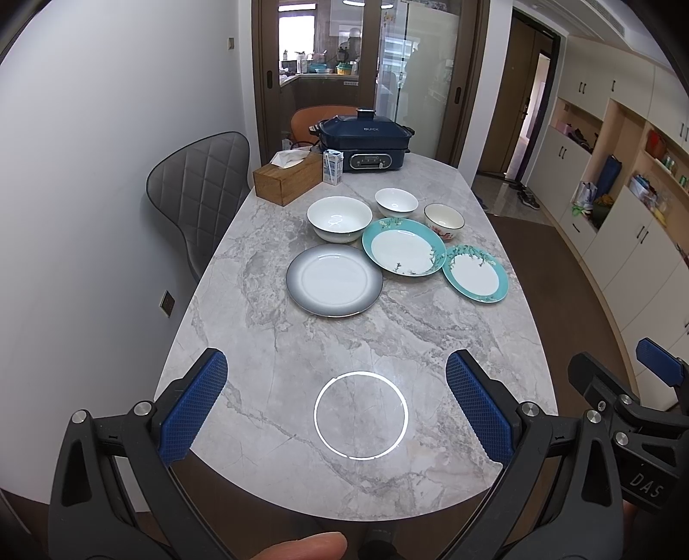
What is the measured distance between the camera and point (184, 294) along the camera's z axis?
45.41 inches

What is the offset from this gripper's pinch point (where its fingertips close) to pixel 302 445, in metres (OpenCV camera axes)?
(-0.055, 0.219, 0.219)

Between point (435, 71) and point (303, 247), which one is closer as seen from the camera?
point (303, 247)

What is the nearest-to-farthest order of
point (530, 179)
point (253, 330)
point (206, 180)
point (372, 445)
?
point (372, 445) < point (253, 330) < point (206, 180) < point (530, 179)

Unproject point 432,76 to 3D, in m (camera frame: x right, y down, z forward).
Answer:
(0.700, -1.529, 1.465)

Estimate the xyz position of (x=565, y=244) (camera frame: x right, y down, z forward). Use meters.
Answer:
(2.428, -0.382, 2.058)

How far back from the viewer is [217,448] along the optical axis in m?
0.330

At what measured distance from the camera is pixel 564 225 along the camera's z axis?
6.614 feet

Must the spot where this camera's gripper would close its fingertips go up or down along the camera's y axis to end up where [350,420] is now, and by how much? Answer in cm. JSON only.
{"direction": "down", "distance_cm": 18.8}

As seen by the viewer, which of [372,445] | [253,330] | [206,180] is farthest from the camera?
[206,180]

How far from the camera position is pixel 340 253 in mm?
624

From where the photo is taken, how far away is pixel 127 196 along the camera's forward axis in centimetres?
66.7

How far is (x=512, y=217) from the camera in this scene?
2.228 metres

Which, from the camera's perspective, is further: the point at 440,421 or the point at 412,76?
the point at 412,76

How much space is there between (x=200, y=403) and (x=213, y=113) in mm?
1587

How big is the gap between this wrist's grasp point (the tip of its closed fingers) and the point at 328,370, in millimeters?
332

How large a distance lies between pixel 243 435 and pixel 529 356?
584 millimetres

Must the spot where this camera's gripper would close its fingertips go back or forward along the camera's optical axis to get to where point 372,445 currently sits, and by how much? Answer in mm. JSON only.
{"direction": "forward", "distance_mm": 224}

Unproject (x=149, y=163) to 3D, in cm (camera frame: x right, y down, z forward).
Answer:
(-72.0, -44.3, 74.7)

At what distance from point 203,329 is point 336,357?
10.52 inches

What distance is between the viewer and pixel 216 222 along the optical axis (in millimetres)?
961

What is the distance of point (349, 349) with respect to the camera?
0.468 m

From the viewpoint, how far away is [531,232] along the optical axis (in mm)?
2108

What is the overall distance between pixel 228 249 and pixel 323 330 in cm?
32.5

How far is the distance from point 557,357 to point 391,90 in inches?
87.62

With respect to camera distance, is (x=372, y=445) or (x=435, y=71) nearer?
(x=372, y=445)

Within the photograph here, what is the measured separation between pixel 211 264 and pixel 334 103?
1.675m
